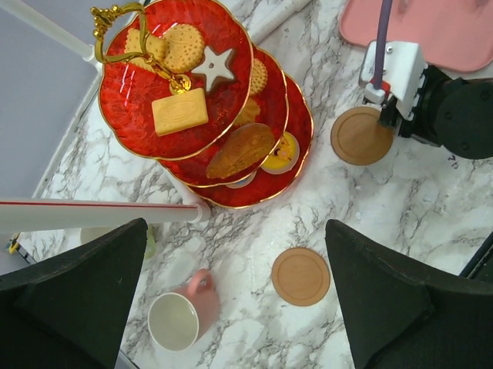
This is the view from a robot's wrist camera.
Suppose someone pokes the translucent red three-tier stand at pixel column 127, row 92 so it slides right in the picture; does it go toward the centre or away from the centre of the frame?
Toward the centre.
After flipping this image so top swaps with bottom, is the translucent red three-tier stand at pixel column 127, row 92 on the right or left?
Left.
